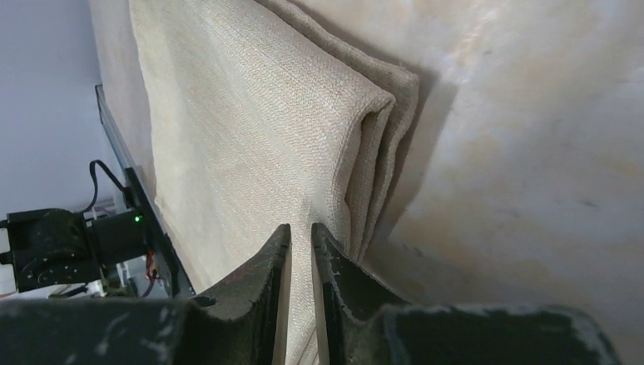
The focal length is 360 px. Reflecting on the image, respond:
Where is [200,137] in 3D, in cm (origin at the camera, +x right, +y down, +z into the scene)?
(-8.2, -3.0, 24.0)

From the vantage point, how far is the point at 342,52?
0.376 feet

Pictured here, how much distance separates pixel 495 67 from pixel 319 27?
63mm

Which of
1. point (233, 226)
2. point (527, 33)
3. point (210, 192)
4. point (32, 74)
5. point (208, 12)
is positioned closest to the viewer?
point (527, 33)

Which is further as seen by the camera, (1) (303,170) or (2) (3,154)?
(2) (3,154)

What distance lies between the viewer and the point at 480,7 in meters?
0.08

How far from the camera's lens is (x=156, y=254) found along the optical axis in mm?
449

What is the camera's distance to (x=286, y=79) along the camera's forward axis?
0.12 m

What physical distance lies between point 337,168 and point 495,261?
0.05 meters

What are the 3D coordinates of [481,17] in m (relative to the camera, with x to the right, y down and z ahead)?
(0.035, -0.037, 0.080)

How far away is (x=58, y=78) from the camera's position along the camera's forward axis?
0.57m

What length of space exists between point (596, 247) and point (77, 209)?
2.945 ft

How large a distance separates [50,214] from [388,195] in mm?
443

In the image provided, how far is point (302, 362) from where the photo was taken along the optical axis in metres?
0.17

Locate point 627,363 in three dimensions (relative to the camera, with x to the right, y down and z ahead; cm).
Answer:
(6.2, 3.7, 7.4)

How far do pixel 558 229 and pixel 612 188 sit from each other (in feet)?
0.04

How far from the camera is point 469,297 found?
0.10 metres

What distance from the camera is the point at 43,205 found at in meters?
0.70

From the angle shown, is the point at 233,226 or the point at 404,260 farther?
the point at 233,226

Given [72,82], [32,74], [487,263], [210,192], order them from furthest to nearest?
[72,82] → [32,74] → [210,192] → [487,263]

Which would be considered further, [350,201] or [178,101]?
[178,101]

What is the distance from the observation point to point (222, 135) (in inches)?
8.08

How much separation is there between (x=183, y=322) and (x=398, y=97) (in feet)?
0.28
